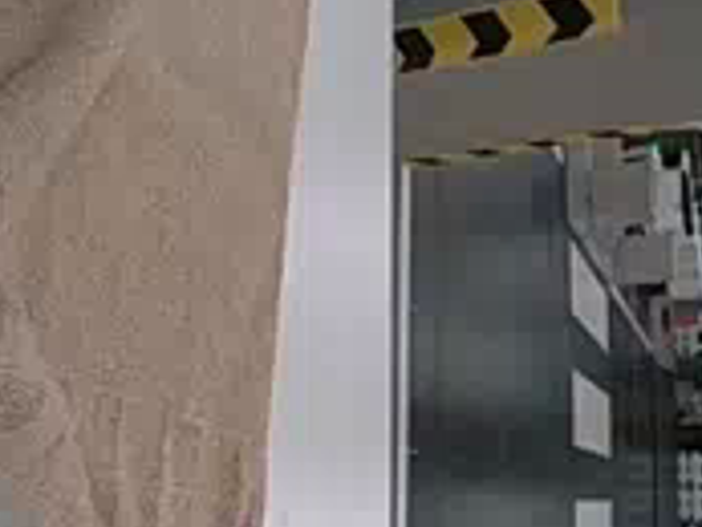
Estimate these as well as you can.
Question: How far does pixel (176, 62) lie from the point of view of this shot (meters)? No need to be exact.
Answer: 0.39

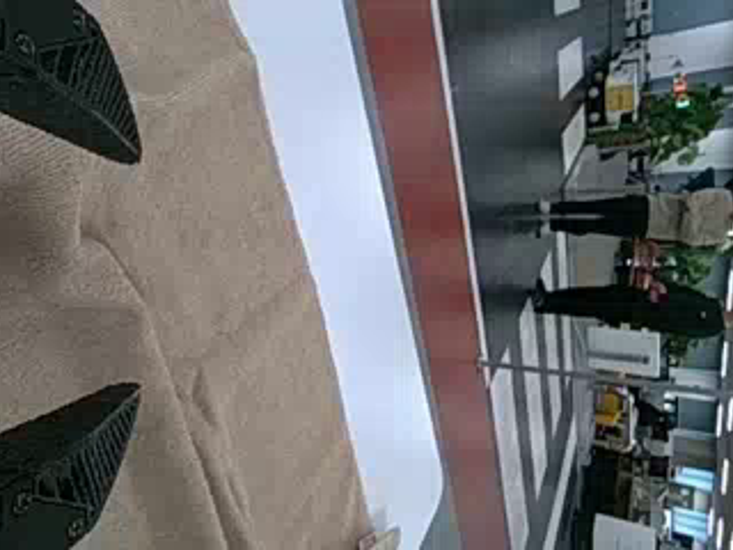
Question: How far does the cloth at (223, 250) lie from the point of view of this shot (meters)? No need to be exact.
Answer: 0.35

